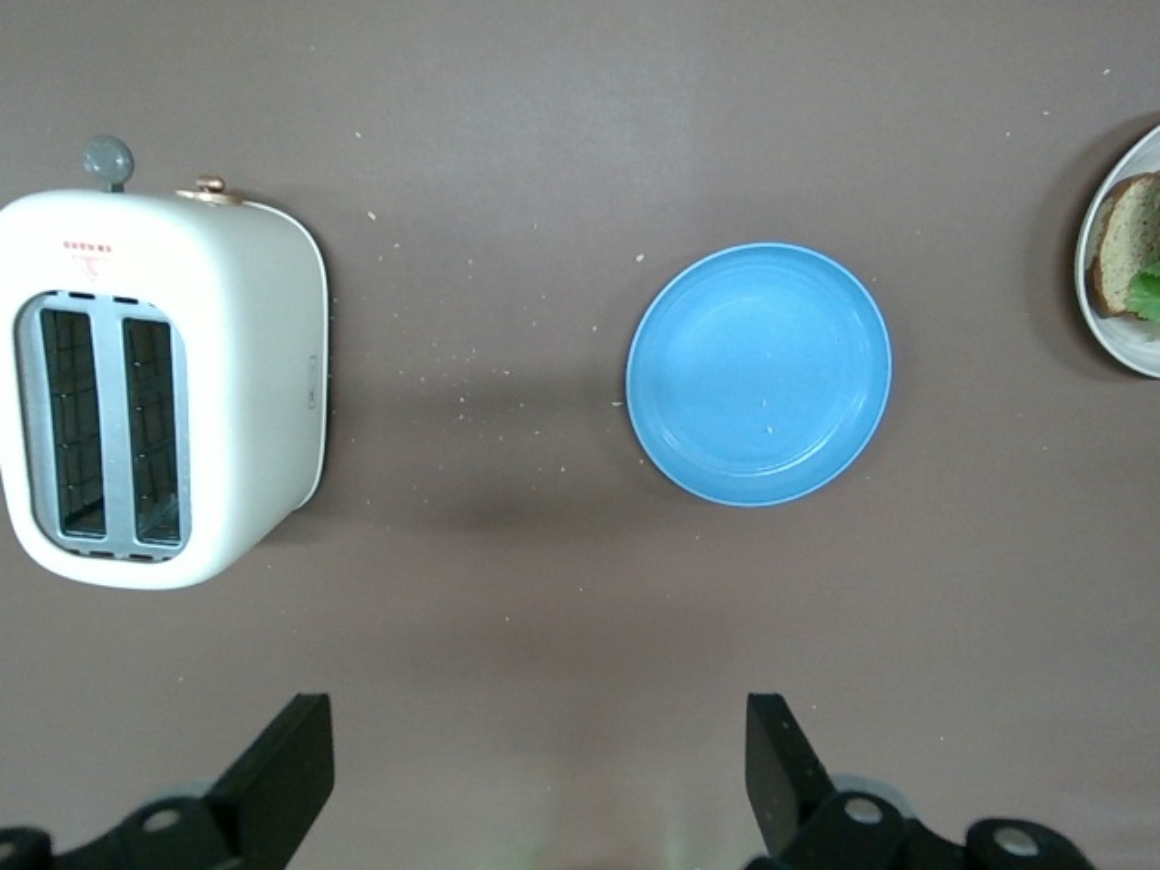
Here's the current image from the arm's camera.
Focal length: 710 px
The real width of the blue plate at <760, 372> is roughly 19.9 centimeters.
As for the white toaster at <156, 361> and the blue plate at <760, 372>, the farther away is the blue plate.
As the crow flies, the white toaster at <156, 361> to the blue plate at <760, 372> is 40.5 centimeters.
